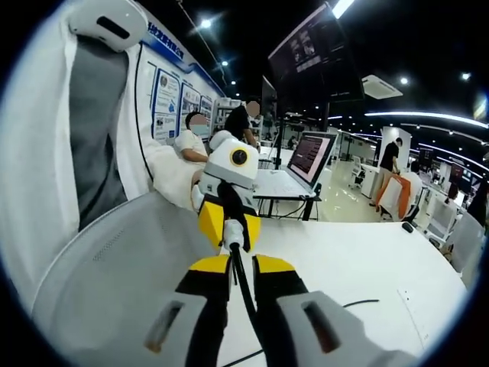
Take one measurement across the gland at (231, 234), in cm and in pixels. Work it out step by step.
Physical size ≈ 1.9 cm
Edge pixels: (223, 234), (243, 236)
Apparent size = √((243 - 223)² + (236 - 234)²) = 20 px
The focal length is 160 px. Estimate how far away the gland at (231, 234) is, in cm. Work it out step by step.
Depth = focal length × physical size / apparent size = 160 × 1.9 / 20 = 15.2 cm
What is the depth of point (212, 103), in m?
3.720
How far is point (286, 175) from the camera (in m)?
0.779
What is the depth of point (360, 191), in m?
3.326
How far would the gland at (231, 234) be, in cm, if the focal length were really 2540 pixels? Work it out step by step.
Depth = focal length × physical size / apparent size = 2540 × 1.9 / 20 = 241.3 cm
